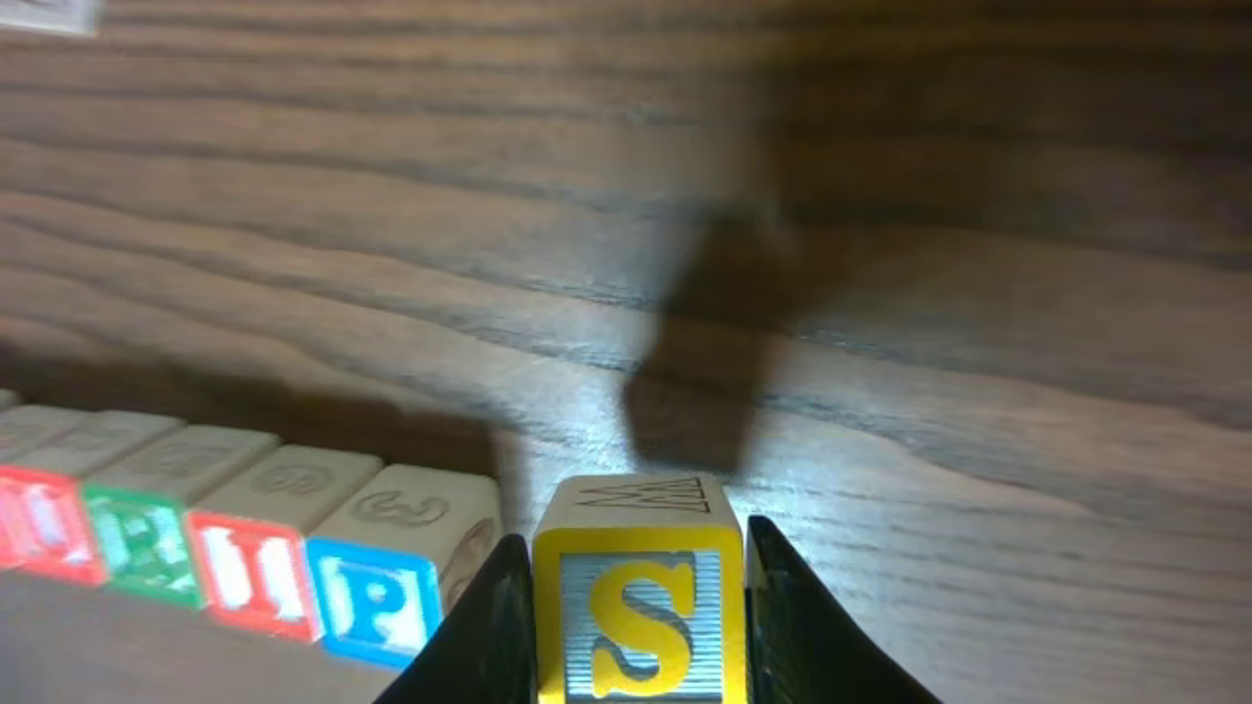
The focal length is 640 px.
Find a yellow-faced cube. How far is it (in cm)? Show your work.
Position in the image: (636, 536)
Opposite edges: (536, 589), (742, 589)
Size in the image = 742 - 536 = 206 px
Real size ≈ 2.8 cm
Depth = focal length × real size / size in the image = 640 × 2.8 / 206 = 8.7 cm
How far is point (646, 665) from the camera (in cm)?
8.6
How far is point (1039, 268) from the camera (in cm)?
10.5
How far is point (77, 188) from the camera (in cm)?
15.2
